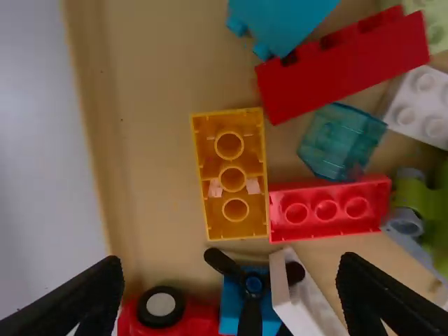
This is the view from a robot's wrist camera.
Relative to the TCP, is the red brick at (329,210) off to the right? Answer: Yes
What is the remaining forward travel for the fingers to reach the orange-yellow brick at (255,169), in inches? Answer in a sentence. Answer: Projected onto the approach axis, the distance from the fingertips to the orange-yellow brick at (255,169) comes to 2.1 in.
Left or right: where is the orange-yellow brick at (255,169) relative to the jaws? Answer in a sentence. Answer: To center on the orange-yellow brick at (255,169), the arm must translate right.
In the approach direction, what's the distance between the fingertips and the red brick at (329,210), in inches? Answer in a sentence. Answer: The axial distance from the jaws to the red brick at (329,210) is 2.3 in.
